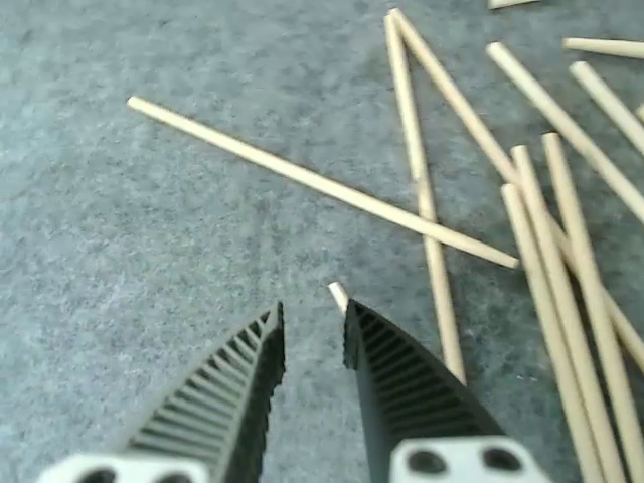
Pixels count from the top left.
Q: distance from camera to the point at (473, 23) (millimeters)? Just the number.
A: 199
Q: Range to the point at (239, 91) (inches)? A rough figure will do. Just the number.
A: 9
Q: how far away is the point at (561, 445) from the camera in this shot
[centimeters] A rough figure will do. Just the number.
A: 16
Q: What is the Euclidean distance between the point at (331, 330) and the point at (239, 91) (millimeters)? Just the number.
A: 120
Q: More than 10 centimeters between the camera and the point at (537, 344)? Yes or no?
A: yes
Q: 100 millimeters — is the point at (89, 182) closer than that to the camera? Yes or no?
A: no
